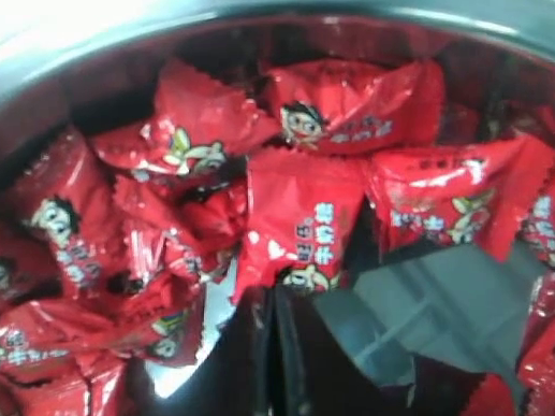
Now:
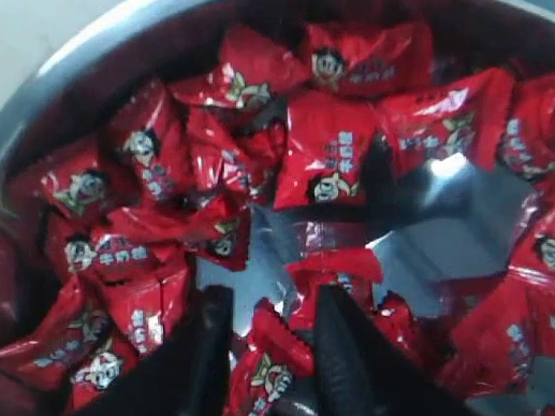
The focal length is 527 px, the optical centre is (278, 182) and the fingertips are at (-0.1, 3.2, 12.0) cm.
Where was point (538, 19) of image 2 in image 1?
out of view
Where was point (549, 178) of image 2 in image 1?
out of view
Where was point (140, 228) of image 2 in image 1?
[53, 330]
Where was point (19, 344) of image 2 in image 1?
out of view
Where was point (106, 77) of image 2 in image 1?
[7, 128]
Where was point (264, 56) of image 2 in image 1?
[215, 108]
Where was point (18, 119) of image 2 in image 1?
out of view
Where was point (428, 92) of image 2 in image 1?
[436, 157]
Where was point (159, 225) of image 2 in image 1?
[79, 324]
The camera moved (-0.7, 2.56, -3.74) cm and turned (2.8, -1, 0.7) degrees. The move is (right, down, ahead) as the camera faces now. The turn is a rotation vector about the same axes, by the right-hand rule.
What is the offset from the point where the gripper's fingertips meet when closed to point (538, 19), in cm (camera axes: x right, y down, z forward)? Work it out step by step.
In image 1: out of view, so can't triangulate
Depth ~ 12.7 cm
Right of the camera = (x - centre x) * depth / focal length = (538 - 278) * 12.7 / 527 = 6.3 cm
Down from the camera = (y - centre y) * depth / focal length = (19 - 182) * 12.7 / 527 = -3.9 cm
Offset = (right, down, depth) - fingertips = (6.3, -3.9, 12.7) - (-0.1, 3.2, 12.0) = (6.4, -7.1, 0.7) cm
Is that point where the fingertips would close? no
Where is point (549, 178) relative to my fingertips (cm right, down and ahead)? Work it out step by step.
In image 1: out of view, so can't triangulate
Depth ~ 16.0 cm
Right of the camera = (x - centre x) * depth / focal length = (549 - 278) * 16.0 / 527 = 8.2 cm
Down from the camera = (y - centre y) * depth / focal length = (178 - 182) * 16.0 / 527 = -0.1 cm
Offset = (right, down, depth) - fingertips = (8.2, -0.1, 16.0) - (-0.1, 3.2, 12.0) = (8.3, -3.3, 4.0) cm
Is that point where the fingertips would close? no
